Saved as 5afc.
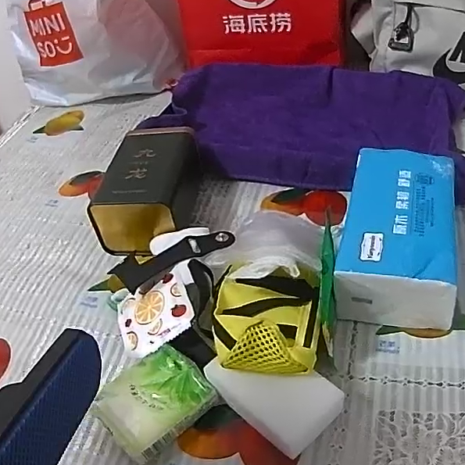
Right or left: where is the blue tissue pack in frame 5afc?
Right.
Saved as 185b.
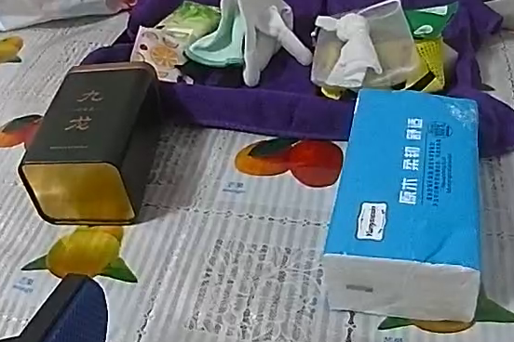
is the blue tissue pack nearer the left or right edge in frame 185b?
Right.
